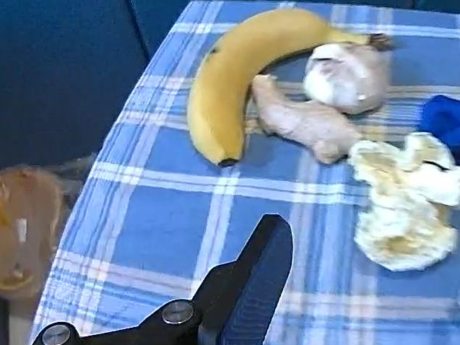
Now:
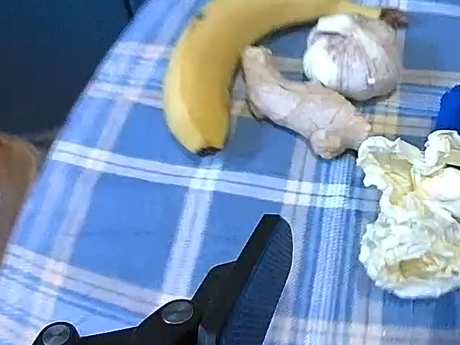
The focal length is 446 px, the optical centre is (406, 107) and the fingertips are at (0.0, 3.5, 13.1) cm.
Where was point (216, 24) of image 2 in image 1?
[228, 56]
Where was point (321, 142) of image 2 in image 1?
[322, 150]
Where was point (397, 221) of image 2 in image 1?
[383, 207]
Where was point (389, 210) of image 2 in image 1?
[377, 200]
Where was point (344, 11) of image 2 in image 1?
[336, 39]
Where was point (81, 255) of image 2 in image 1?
[121, 254]
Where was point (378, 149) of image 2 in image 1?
[365, 150]
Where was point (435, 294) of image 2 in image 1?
[419, 267]
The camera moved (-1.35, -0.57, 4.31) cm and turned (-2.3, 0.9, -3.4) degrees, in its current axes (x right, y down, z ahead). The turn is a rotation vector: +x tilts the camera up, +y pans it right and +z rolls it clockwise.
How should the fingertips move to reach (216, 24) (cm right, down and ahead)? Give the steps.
Match in image 1: (228, 56)
Lens distortion: too large to triangulate
Depth ≈ 22.8 cm
Right of the camera ≈ -10.5 cm
Down from the camera ≈ -4.6 cm
From the fingertips = (right, down, depth) - fingertips = (-10.5, -4.6, 22.8) - (0.0, 3.5, 13.1) = (-10.5, -8.1, 9.7) cm
Is that point where the fingertips would close? no
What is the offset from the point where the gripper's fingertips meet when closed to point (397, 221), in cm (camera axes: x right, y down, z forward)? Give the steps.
Match in image 1: (383, 207)
Lens distortion: small
Corrected for the turn = (383, 207) rotated by (2.3, -0.9, 3.4) degrees = (371, 187)
Disparity in y = 187 - 221 = -34 px
Pixels from centre = 187 - 107 = 80 px
Depth = (focal length · move down - pixels from centre · move ahead) / disparity = (446 · (-0.57) - 80 · 4.31) / (-34) = (-254.22 - 344.8) / (-34) = -599.02 / (-34) = 17.6 cm
Right of the camera = (x - centre x) · depth / focal length = (397 - 406) · 17.6 / 446 = -0.4 cm
Down from the camera = (y - centre y) · depth / focal length = (221 - 107) · 17.6 / 446 = 4.5 cm
From the fingertips = (right, down, depth) - fingertips = (-0.4, 4.5, 17.6) - (0.0, 3.5, 13.1) = (-0.4, 1.0, 4.5) cm
Is that point where the fingertips would close? no
